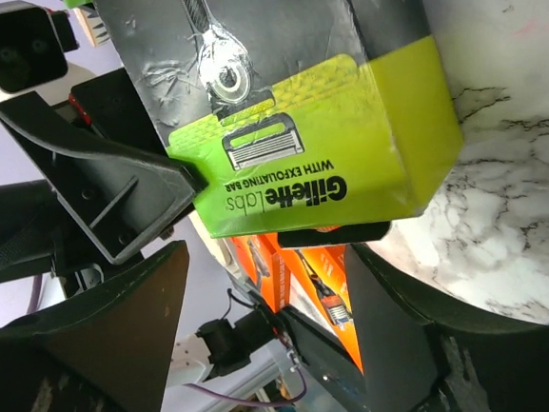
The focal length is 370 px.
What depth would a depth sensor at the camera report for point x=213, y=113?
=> About 13.3 cm
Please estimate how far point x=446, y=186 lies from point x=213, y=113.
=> About 10.1 cm
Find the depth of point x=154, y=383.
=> About 10.9 cm
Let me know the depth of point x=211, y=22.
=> About 11.5 cm
